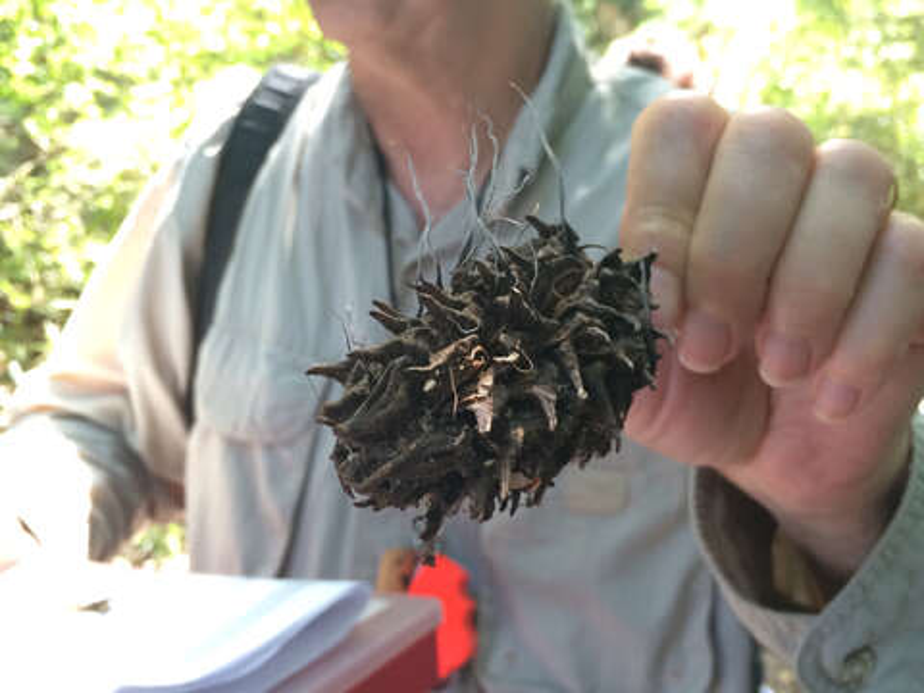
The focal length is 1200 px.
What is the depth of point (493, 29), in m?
0.67
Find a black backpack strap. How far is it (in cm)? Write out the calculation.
Pixel: (235, 189)
Endpoints: (189, 424), (278, 66)
Size in the image = √((278 − 189)² + (424 − 66)²) = 369 px
Physical size ≈ 21.0 cm
Depth = focal length × physical size ÷ size in the image = 1200 × 21.0 ÷ 369 = 68.3 cm
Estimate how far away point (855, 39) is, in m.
0.75
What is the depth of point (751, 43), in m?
0.70
